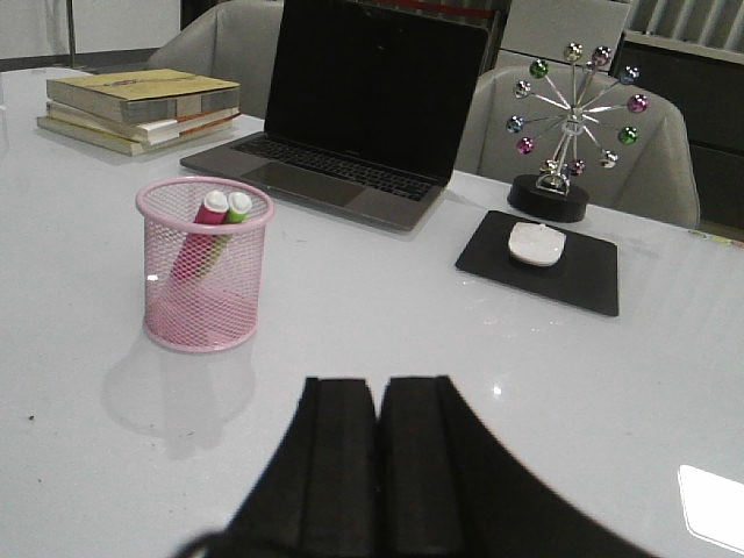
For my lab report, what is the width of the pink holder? 7.6 cm
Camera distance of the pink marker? 34.6 cm
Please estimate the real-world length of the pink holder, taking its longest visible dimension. 12.9 cm
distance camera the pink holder 36.9 cm
